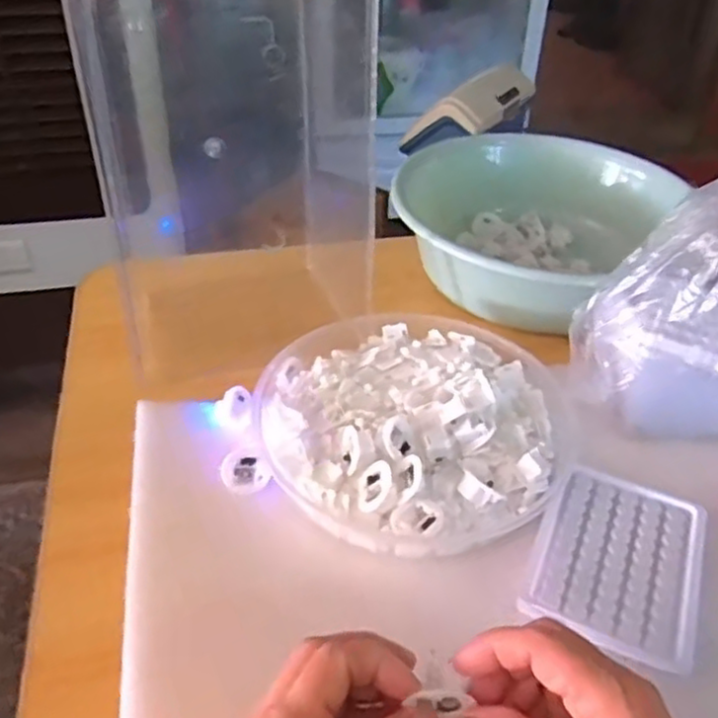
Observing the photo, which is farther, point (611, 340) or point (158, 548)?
point (611, 340)

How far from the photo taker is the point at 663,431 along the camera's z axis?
0.537m

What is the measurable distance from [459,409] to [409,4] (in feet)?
6.565

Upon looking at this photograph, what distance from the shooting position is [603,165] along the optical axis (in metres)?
0.754

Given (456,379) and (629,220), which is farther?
(629,220)

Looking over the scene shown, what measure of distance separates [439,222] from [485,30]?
1.444 metres

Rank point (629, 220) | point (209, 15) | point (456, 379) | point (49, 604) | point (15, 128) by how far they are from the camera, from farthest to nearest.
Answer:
1. point (209, 15)
2. point (15, 128)
3. point (629, 220)
4. point (456, 379)
5. point (49, 604)

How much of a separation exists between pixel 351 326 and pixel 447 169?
0.756ft

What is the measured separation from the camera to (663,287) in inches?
19.76

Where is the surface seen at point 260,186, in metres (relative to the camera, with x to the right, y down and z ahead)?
(-0.240, -0.421, 1.747)

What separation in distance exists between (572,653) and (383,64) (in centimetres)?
175.9

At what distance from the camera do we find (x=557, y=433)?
1.691 ft

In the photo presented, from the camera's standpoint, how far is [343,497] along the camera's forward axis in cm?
47.2

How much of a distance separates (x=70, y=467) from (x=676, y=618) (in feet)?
1.337

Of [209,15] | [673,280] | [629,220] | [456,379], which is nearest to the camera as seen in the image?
[673,280]

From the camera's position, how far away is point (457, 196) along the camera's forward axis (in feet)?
2.561

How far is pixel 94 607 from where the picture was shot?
452 mm

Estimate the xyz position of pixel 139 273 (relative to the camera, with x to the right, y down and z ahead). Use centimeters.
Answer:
(-21.5, -8.4, 70.8)

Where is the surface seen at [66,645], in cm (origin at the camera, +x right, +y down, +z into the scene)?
(-17.2, 16.9, 42.9)

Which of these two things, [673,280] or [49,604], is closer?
[49,604]

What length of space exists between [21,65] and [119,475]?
37.37 inches

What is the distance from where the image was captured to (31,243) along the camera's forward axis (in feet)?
4.332

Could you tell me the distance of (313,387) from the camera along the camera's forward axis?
550 millimetres
